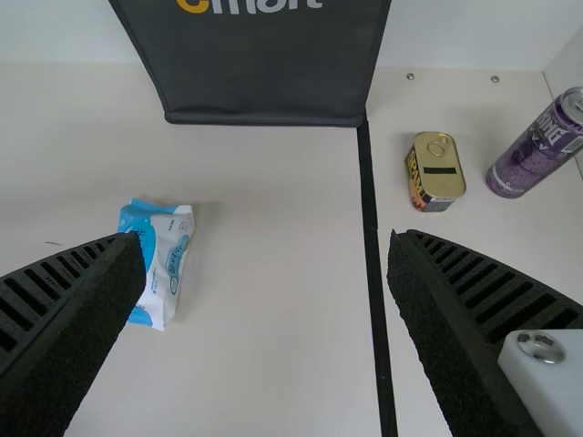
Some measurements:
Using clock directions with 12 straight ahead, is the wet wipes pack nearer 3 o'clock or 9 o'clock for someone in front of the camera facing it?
3 o'clock
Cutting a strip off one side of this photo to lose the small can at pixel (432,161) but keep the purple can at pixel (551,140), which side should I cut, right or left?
left
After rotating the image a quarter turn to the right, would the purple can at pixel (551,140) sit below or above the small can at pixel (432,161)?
below
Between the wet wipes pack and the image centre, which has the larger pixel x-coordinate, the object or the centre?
the centre
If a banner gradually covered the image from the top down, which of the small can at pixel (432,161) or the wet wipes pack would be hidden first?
the small can
